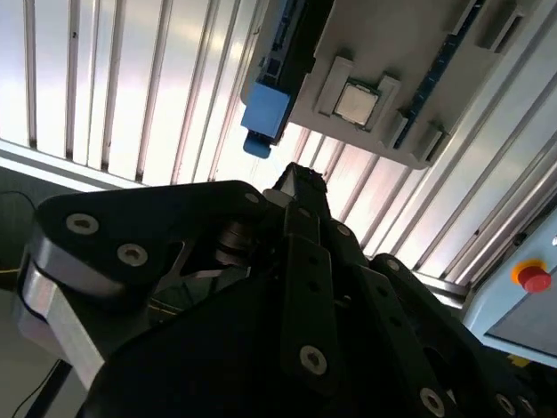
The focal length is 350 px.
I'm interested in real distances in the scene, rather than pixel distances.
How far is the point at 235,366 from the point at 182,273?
0.04 metres

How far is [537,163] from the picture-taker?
37.1cm

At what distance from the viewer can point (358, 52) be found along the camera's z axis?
12.45 inches

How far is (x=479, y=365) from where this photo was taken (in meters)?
0.09

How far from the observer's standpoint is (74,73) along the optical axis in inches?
13.79

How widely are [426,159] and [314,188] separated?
23.7cm

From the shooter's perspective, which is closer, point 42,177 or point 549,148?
point 549,148

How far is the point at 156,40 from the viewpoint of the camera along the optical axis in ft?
1.08

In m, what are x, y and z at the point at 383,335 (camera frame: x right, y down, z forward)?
(0.023, 0.028, 0.078)

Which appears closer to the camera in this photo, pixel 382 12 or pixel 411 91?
pixel 382 12

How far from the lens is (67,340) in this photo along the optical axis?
6.9 centimetres

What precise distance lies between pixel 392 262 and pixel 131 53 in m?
0.33

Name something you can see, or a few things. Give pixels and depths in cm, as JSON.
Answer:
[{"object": "red button", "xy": [534, 277], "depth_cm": 37.8}]

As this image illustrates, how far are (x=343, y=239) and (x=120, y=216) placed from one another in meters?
0.07

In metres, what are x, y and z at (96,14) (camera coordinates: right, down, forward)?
(-0.167, -0.179, 0.320)

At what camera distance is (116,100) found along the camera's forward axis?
1.192ft

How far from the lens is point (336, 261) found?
113mm

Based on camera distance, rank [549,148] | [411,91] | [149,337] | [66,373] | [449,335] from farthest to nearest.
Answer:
[66,373] → [549,148] → [411,91] → [449,335] → [149,337]
